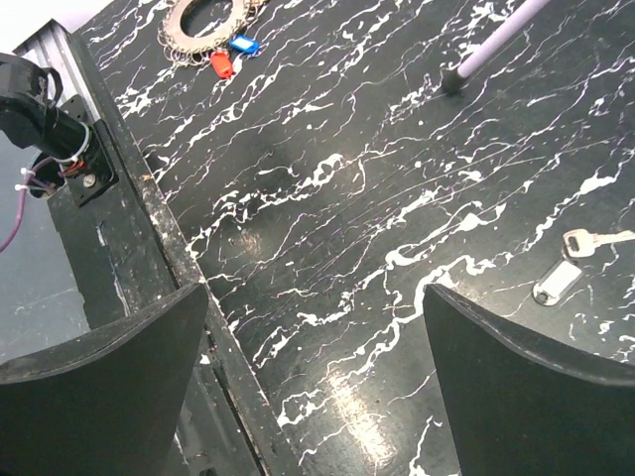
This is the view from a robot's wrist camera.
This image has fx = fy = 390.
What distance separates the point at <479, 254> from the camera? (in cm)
35.1cm or so.
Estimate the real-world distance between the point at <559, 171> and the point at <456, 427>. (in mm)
I'd say 319mm.
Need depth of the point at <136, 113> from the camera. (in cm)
The point at <136, 113> sits about 55.3cm away.
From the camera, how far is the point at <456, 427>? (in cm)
About 11.6cm from the camera.
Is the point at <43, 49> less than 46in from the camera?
yes
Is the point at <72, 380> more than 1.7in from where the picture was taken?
yes
